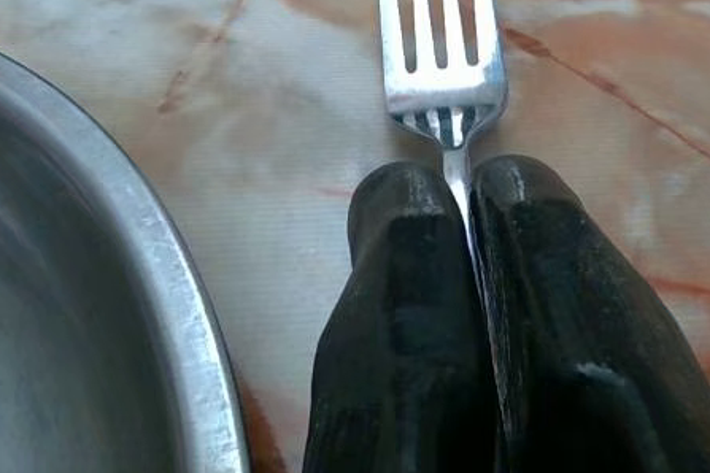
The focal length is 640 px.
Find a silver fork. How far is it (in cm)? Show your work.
Position in the image: (447, 102)
Opposite edges: (385, 85), (505, 68)
Size in pixels = sqrt((505 - 385)^2 + (85 - 68)^2) = 121 px
Real size ≈ 2.6 cm
Depth = focal length * real size / size in pixels = 640 * 2.6 / 121 = 13.8 cm
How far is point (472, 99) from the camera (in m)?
0.135
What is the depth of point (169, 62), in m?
0.147
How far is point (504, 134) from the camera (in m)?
0.135
